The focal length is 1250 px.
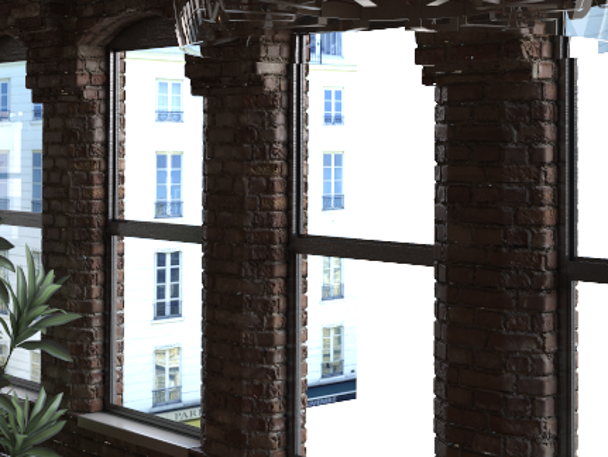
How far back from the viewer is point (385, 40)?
8.63 feet

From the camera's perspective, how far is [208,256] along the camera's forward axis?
597 centimetres

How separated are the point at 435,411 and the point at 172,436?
1771 mm

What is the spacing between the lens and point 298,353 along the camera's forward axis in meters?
5.79

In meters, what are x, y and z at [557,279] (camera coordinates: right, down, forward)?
(0.94, 0.19, 4.74)

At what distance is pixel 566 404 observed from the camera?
4744mm

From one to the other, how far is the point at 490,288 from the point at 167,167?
7.51ft

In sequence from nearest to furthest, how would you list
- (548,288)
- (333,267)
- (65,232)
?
1. (548,288)
2. (333,267)
3. (65,232)

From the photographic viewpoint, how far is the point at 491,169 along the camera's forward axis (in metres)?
4.74

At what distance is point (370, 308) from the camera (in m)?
5.46

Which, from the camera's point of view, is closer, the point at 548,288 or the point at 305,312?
the point at 548,288

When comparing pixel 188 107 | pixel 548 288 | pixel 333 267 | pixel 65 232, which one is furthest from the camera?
pixel 65 232

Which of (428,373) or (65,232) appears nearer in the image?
(428,373)

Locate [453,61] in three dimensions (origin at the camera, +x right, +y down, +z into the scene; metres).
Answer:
(0.31, -0.35, 2.60)

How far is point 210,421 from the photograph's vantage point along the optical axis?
599 cm

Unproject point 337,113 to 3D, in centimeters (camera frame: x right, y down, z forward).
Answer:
(15, -51, 558)

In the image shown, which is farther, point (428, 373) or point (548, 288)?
point (428, 373)

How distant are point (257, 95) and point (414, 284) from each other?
1.17m

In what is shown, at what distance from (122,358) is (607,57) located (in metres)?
3.32

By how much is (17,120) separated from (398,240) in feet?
10.4

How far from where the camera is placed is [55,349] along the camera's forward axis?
21.2 ft

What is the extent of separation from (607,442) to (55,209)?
11.4 feet

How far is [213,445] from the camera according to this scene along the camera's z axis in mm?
5985
